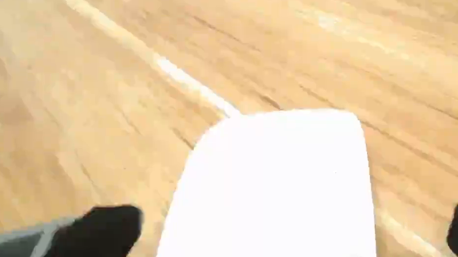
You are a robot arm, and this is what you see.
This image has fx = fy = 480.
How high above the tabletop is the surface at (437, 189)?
Approx. 0.0 cm
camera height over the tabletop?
Approx. 11.7 cm
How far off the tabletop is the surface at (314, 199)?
Approx. 1.7 cm
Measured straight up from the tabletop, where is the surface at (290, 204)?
Approx. 1.7 cm
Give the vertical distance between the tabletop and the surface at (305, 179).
Approx. 1.7 cm
